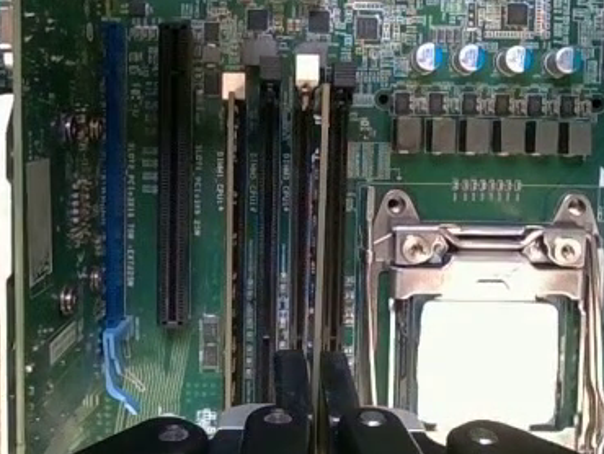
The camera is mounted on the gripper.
- The surface at (x=337, y=382) vs the surface at (x=182, y=152), which is nearer the lens?
- The surface at (x=337, y=382)
- Can you estimate how far the CPU socket at (x=487, y=338) is from the surface at (x=268, y=20) (inches)?
- 4.6 in
- Distance of the CPU socket at (x=487, y=338) from camera < 20 in? Answer yes or no.
- Yes
- For this image, determine the depth of the surface at (x=371, y=262). In inches, please.
- 7.9 in
- distance from camera to the surface at (x=268, y=20) (inches)?
- 7.5 in
